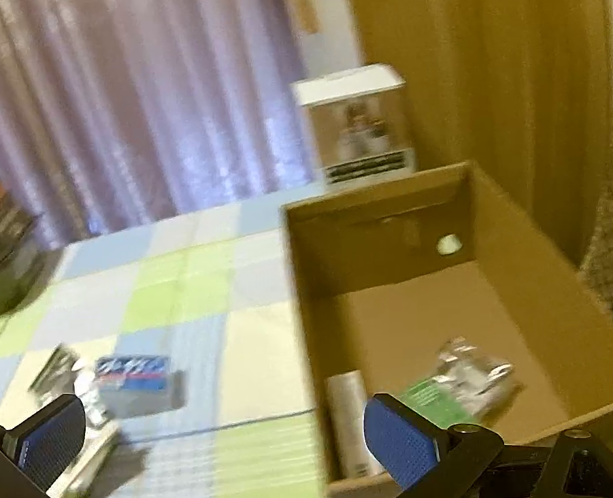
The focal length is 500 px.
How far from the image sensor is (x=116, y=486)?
407 mm

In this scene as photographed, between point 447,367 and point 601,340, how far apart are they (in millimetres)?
151

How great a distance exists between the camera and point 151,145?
5.311 feet

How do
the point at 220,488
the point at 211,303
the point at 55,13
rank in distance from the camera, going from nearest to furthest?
the point at 220,488 → the point at 211,303 → the point at 55,13

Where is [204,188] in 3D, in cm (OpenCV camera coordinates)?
(-34.5, -20.8, 171.9)

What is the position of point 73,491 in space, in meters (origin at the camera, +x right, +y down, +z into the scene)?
(-0.198, 0.213, 0.376)

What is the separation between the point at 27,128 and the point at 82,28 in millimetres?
372

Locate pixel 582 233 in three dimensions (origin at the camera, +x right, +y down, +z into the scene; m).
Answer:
(0.595, -0.040, 0.980)

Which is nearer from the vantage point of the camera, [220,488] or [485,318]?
[220,488]

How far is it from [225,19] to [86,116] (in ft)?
1.781

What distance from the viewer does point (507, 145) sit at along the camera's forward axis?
0.849 meters

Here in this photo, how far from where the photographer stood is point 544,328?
0.412 m

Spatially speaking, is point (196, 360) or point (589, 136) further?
point (589, 136)

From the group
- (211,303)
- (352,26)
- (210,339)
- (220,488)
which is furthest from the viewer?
(352,26)

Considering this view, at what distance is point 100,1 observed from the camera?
1.344 metres

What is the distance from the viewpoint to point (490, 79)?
2.570 feet

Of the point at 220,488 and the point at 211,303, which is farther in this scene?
the point at 211,303

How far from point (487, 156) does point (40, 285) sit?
78.7cm

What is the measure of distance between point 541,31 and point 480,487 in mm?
875

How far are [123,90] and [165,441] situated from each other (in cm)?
133.3

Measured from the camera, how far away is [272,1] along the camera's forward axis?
1404 millimetres

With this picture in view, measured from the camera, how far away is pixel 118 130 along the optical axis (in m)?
1.540

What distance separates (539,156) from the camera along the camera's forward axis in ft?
2.857
